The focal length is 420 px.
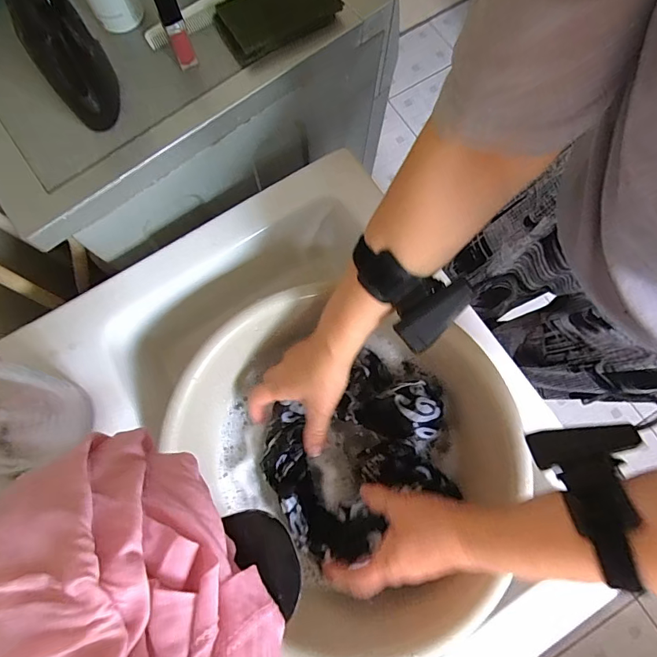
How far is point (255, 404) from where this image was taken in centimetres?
45.0

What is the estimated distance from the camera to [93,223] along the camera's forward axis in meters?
0.40

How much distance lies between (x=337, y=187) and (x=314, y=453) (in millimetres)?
284

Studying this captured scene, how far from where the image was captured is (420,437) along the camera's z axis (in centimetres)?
45.2

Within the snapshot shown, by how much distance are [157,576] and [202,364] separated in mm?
262

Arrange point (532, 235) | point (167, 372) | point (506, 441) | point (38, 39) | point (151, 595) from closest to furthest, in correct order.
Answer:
1. point (151, 595)
2. point (38, 39)
3. point (506, 441)
4. point (532, 235)
5. point (167, 372)

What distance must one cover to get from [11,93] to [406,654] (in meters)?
0.63

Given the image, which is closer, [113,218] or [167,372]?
[113,218]

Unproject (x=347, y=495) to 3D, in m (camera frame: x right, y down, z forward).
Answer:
(0.019, 0.173, 0.451)

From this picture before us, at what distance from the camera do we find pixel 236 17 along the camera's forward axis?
1.327ft

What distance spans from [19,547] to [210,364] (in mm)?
265

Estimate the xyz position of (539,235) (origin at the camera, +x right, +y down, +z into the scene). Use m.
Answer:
(0.228, -0.103, 0.471)

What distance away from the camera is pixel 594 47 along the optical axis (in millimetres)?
198

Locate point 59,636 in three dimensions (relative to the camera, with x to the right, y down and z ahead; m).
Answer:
(-0.087, 0.099, 0.135)

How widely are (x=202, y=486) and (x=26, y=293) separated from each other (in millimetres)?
430

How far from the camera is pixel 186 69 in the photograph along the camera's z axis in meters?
0.40

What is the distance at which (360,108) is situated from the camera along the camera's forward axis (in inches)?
21.18

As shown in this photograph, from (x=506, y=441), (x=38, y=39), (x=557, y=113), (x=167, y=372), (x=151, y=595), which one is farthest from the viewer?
(x=167, y=372)

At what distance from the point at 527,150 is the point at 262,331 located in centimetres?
28.1

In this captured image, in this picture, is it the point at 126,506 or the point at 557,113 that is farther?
the point at 557,113

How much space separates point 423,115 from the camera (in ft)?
4.32

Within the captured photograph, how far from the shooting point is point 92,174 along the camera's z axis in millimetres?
386
